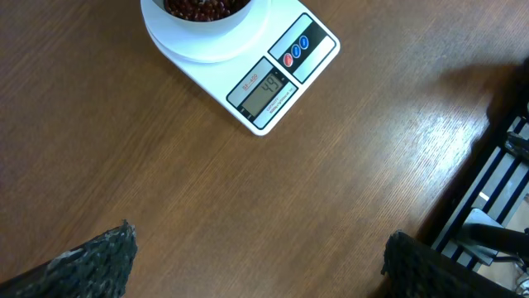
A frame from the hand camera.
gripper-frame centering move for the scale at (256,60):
Left: 0.01m, up: 0.03m.
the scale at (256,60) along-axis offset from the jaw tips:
0.25m.
